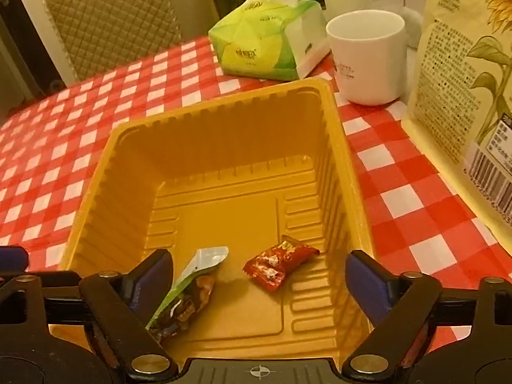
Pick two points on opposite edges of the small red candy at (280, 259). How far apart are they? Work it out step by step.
Physical size ~ 4.5 cm
Opposite edges: (254, 282), (302, 242)
Apparent size = sqrt((302 - 254)**2 + (282 - 242)**2) = 62 px
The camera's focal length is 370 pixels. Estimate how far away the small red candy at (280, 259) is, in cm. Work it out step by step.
Depth = focal length * physical size / apparent size = 370 * 4.5 / 62 = 26.9 cm
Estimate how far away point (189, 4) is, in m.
1.340
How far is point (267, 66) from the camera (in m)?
0.455
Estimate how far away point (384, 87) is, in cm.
36.1
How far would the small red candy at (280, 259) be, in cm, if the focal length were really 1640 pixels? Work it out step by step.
Depth = focal length * physical size / apparent size = 1640 * 4.5 / 62 = 119.0 cm
